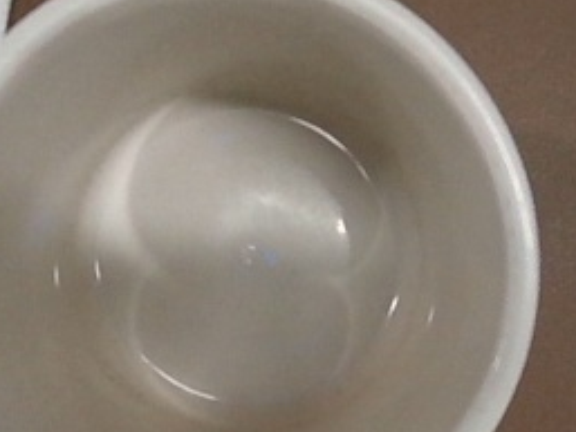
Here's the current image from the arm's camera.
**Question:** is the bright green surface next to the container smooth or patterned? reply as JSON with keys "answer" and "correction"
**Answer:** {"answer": null, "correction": "the surface next to the container is brown, not bright green"}

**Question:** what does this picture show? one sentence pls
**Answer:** It's a blurry close-up looking down into a pale, round, glossy container sitting on a brown surface.

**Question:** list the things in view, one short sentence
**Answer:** A whitish round cup or bowl and the brown surface around it.

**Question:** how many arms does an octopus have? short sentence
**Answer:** An octopus has eight arms.

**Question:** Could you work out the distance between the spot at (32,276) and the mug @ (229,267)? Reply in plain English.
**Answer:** The spot at (32,276) and the mug @ (229,267) sit about 0.046 m from each other.

